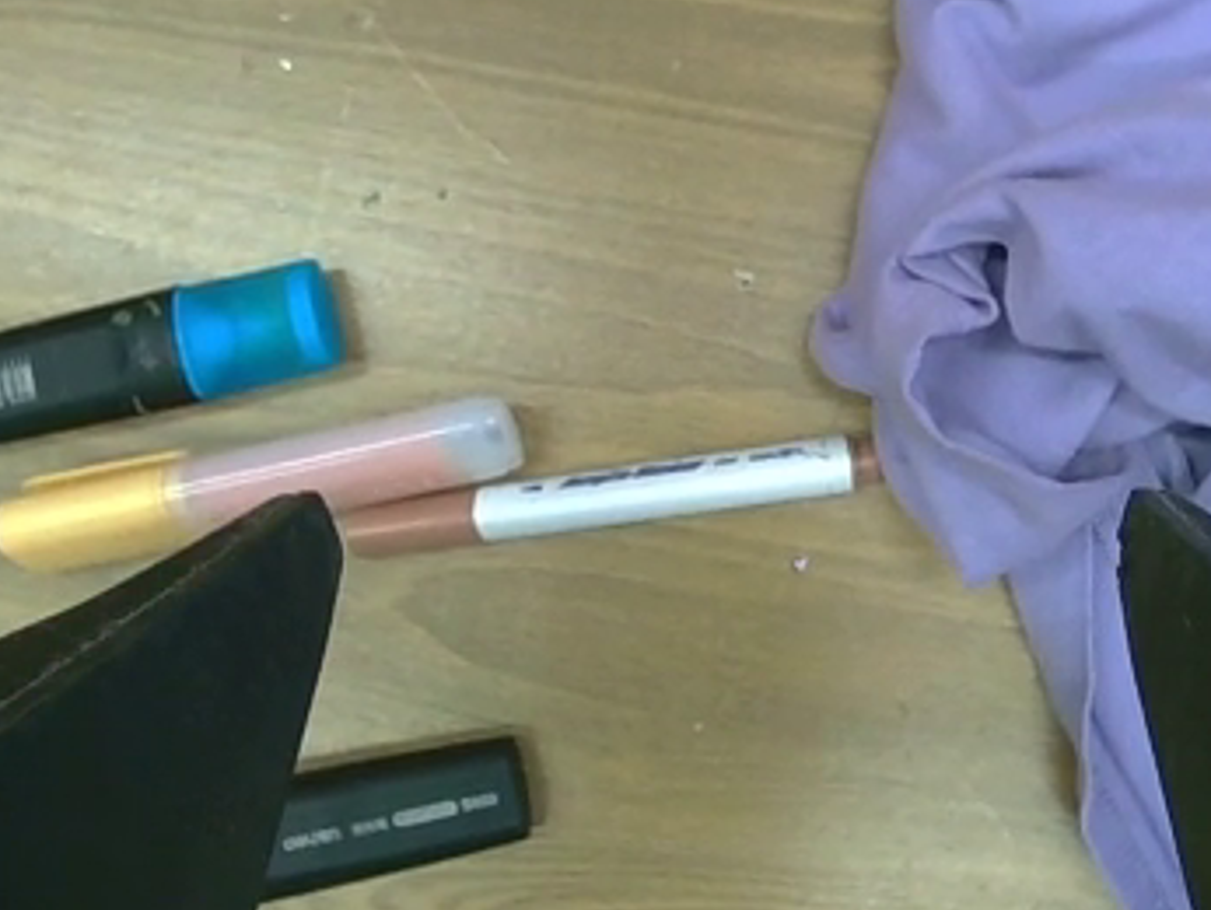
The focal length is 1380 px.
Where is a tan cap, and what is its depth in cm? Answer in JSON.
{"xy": [103, 512], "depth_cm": 30.3}
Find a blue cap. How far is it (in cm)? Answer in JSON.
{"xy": [264, 327], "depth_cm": 30.8}
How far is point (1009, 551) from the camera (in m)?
0.280
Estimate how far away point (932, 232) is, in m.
0.266
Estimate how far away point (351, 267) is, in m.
0.325
